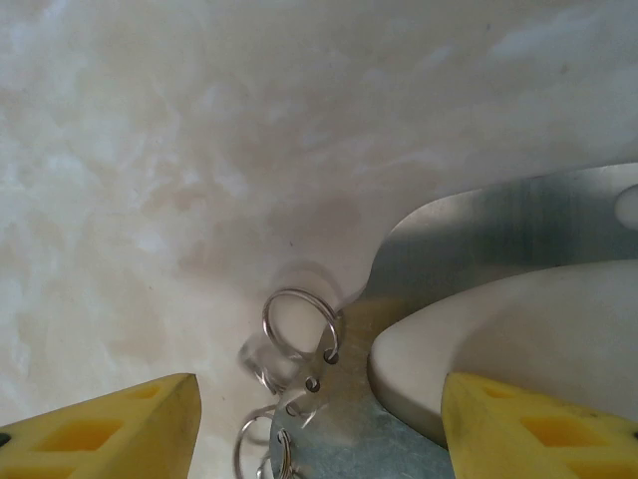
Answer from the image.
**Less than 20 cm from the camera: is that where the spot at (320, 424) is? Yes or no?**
yes

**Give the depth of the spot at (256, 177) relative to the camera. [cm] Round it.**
Roughly 11 cm.

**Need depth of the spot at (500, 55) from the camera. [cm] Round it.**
Depth: 8 cm.

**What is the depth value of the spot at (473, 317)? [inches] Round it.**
I'd say 4 in.

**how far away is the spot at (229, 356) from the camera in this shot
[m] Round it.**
It's 0.12 m away.

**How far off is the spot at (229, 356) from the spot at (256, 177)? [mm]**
It comes to 56 mm.

